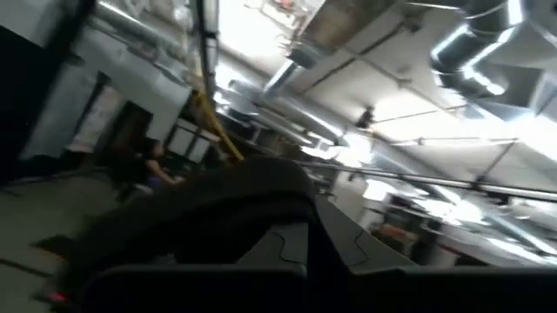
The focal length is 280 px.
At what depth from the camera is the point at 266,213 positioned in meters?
0.089

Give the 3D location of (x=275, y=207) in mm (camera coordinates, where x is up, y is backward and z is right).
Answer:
(-16, -89, -1)

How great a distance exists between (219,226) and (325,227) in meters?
0.034

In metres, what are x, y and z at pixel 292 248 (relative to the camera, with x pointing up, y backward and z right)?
(-0.021, -0.065, 0.003)

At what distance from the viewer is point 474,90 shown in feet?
6.980

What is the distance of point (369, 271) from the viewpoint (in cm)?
5.2

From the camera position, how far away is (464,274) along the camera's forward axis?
0.112 feet

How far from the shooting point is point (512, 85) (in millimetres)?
2039

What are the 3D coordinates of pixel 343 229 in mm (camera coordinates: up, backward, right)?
(-19, -75, 17)

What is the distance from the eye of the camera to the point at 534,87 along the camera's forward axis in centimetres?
194.6

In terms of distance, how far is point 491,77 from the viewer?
6.699ft

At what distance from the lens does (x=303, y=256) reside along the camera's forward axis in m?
0.062

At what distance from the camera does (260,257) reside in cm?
6.0
